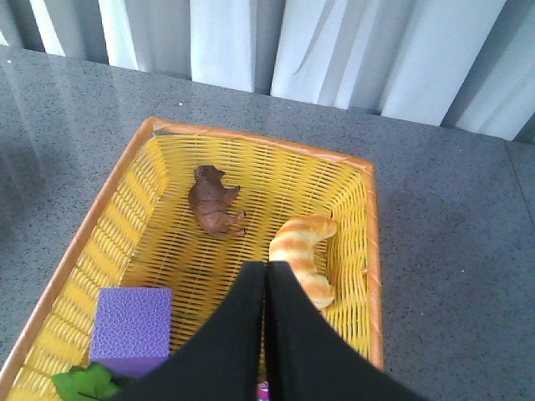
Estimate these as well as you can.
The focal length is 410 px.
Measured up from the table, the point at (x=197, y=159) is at 1.5 inches.
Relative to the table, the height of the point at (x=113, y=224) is 2.1 inches.
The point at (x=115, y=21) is 3.2 inches above the table.
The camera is 16.4 inches above the table.
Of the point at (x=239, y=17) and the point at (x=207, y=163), the point at (x=207, y=163) is lower.
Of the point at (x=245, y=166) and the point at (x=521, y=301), the point at (x=245, y=166) is higher.
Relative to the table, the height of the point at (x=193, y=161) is 1.4 inches.
